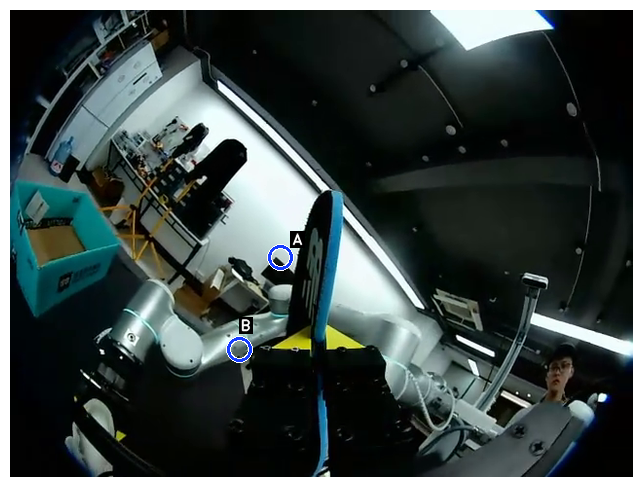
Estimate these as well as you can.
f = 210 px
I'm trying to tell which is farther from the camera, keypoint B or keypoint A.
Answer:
keypoint A
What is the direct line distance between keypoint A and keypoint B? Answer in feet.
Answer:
9.0
